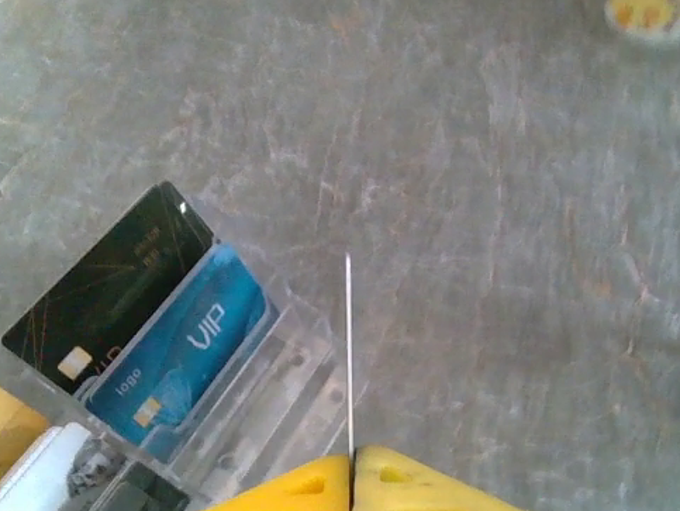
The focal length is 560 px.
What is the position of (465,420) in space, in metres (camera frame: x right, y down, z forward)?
(0.069, 0.091, 0.300)

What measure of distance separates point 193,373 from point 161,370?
0.66 inches

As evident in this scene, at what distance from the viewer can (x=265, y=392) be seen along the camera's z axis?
0.29m

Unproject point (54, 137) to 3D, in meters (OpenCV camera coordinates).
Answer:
(-0.203, -0.084, 0.401)

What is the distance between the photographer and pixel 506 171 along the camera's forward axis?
39.4 cm

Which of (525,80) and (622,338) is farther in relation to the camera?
(525,80)

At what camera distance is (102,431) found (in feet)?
0.72

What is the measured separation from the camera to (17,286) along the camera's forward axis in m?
0.34

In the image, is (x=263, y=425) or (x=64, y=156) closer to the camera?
(x=263, y=425)

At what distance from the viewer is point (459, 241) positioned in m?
0.36

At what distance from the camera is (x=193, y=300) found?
23.8cm

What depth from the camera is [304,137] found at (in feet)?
1.33

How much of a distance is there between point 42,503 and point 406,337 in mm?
198

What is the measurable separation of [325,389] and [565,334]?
0.485 ft

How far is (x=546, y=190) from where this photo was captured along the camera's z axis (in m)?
0.39

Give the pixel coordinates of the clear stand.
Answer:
[265,387]

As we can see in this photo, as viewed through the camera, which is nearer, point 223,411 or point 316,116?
point 223,411

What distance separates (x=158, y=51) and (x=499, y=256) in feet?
1.03
